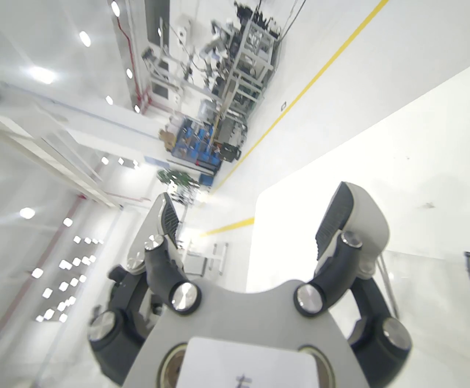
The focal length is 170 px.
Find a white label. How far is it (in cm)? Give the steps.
Pixel: (211, 363)
Opposite edges: (183, 362), (315, 362)
Size in the image = 315 − 183 = 132 px
Actual size ≈ 3.7 cm
Distance = focal length × actual size / size in the image = 170 × 3.7 / 132 = 4.8 cm
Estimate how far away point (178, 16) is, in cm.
507.4
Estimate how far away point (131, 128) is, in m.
4.89
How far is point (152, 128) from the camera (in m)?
5.14
